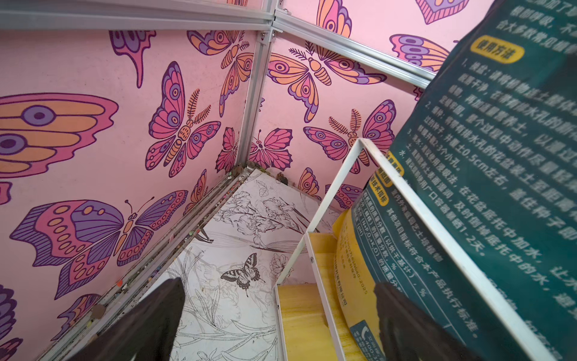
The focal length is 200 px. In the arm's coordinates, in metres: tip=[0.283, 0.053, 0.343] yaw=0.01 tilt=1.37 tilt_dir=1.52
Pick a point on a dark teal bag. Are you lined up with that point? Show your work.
Dark teal bag: pixel (468, 187)
Where the gripper would land if lowered straight down: below the image
Gap right in the image ≈ 0.103 m
Gap up in the image ≈ 0.046 m
Image right, in the arm's axes = (cos(yaw), sin(yaw)) = (cos(0.01), sin(0.01)) = (1.000, 0.010)
Image up, in the arm's axes = (-sin(yaw), cos(yaw)) = (-0.010, 1.000)
Move = gap right · image right + gap up · image up = 0.103 · (1.000, 0.010) + 0.046 · (-0.010, 1.000) = (0.103, 0.047) m
New position = tip + move = (0.283, 0.053) + (0.103, 0.047) = (0.386, 0.100) m
Distance to move = √(0.103² + 0.047²) = 0.113 m
Lined up (within 0.02 m)? 0.113 ≥ 0.02, so no
